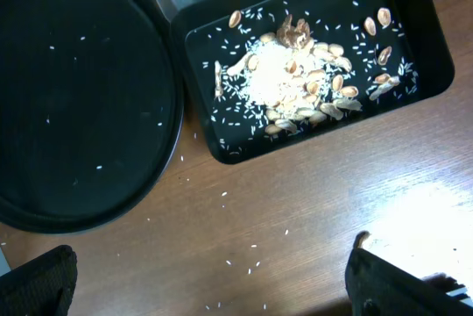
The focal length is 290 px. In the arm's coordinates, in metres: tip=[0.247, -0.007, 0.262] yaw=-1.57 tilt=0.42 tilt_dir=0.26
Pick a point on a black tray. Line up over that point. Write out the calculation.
Black tray: pixel (419, 46)
Spot straight below the gripper: (234, 179)
Error right in the picture ≈ 0.209 m
Error up in the picture ≈ 0.156 m
Picture right, in the arm's axes = (cos(yaw), sin(yaw)) = (cos(-1.57), sin(-1.57)) = (0.001, -1.000)
Picture up, in the arm's axes = (-sin(yaw), cos(yaw)) = (1.000, 0.001)
Move = error right × picture right + error up × picture up = 0.209 × (0.001, -1.000) + 0.156 × (1.000, 0.001) = (0.156, -0.209) m
Goal = tip + move = (0.247, -0.007) + (0.156, -0.209) = (0.403, -0.216) m
Length of the move = √(0.156² + (-0.209)²) = 0.261 m
Lined up to begin with (within 0.02 m)? 0.261 ≥ 0.02, so no
